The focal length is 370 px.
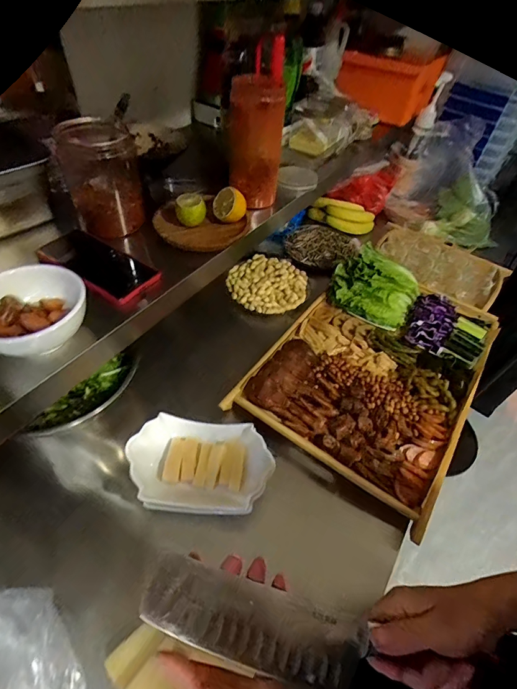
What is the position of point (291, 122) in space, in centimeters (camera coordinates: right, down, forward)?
(6.9, -46.4, 76.4)

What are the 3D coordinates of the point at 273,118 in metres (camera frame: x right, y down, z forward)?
(0.022, -0.334, 0.541)

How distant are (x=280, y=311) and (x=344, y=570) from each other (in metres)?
0.496

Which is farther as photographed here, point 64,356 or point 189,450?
point 189,450

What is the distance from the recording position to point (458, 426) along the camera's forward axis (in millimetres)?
581

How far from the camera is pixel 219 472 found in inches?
19.62

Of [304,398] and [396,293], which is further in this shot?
[396,293]

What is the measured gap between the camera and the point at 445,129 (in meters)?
0.898

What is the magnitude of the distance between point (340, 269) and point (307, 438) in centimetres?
34.6

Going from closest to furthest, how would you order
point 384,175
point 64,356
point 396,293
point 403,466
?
point 64,356 < point 403,466 < point 396,293 < point 384,175

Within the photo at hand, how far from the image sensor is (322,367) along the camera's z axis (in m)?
0.644

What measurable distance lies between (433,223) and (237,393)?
0.676 m

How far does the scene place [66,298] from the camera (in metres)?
0.411

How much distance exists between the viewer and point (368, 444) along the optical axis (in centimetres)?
55.1

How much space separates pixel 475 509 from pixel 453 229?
1078mm

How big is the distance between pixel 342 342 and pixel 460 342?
0.216m

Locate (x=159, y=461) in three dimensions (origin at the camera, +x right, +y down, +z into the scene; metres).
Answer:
(-0.135, 0.159, 0.497)

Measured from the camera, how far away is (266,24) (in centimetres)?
53.5

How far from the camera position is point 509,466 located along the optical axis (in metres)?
1.468

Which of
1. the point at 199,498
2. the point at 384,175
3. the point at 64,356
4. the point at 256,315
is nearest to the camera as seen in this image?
the point at 64,356

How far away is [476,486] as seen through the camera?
1431mm

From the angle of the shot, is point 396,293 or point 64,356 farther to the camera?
point 396,293

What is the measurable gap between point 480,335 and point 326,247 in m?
0.381
